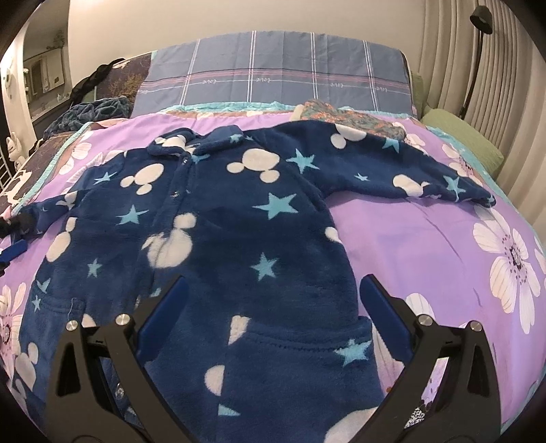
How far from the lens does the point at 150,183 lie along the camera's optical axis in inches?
11.94

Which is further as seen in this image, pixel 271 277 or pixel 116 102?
pixel 116 102

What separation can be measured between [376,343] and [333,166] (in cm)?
25.8

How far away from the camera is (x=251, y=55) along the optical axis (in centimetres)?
79.0

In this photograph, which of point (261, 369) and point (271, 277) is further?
point (271, 277)

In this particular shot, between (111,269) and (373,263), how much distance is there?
29.1 centimetres

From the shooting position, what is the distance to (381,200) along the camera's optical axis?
27.1 centimetres

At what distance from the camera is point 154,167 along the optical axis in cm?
33.3

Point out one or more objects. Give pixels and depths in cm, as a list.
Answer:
- blue checked pillow (273,64): 80.7 cm

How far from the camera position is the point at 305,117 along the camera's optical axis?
386 mm

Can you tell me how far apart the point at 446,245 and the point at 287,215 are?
0.218m

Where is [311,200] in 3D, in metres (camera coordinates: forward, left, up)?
(0.265, -0.049, 0.023)

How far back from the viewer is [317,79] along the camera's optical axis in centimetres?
83.4

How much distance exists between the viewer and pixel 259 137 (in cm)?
37.6

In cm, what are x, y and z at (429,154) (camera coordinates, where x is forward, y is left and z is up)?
(46.6, -46.0, 18.8)

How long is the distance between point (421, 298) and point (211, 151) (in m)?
0.383

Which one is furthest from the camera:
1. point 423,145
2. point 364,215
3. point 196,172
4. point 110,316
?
point 423,145

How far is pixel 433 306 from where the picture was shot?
157 mm
